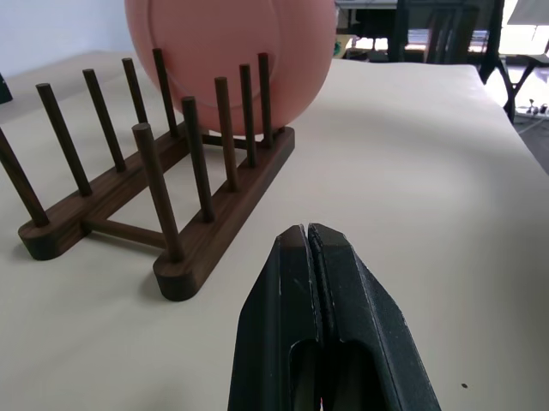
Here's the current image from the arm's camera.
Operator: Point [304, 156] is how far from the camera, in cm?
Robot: About 32.8 cm from the camera.
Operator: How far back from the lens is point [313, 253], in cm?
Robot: Maybe 8.1 cm.
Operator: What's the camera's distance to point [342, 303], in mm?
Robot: Looks like 64 mm.
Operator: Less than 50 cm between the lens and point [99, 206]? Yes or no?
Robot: Yes
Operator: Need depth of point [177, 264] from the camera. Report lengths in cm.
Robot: That's 18.4 cm.
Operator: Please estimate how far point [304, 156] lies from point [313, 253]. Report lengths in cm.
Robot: Around 25.6 cm, point to point.
